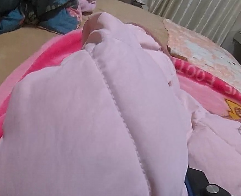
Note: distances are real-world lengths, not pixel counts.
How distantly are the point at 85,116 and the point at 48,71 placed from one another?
29mm

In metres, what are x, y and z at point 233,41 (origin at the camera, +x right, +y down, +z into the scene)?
(1.861, -1.033, 2.290)

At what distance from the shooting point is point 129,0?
2039 millimetres

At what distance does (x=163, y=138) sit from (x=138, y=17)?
1.17 meters

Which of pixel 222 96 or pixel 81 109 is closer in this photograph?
pixel 81 109

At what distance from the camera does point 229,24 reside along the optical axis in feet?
6.87

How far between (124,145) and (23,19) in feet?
2.22

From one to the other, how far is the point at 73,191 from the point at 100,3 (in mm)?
1295

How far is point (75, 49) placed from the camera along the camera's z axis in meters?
0.46

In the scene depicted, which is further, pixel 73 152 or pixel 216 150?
pixel 216 150

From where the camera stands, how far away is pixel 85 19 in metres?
0.74

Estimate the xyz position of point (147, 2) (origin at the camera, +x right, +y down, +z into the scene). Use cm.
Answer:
(33.9, -144.9, 222.6)

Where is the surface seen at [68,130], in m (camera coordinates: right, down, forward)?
(-0.017, 0.010, 0.053)

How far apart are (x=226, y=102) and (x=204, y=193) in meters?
0.57

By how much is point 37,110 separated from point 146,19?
1.21 metres

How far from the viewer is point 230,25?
2.10m

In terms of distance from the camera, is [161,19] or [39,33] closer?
[39,33]

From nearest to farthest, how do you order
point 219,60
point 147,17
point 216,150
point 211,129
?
point 216,150
point 211,129
point 219,60
point 147,17

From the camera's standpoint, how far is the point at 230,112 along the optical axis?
0.48 m

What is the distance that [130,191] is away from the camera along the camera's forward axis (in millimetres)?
48

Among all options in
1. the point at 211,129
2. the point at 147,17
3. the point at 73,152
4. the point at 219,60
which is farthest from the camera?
the point at 147,17

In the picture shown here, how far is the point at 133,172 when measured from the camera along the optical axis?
0.05m

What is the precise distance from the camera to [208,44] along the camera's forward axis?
4.051ft
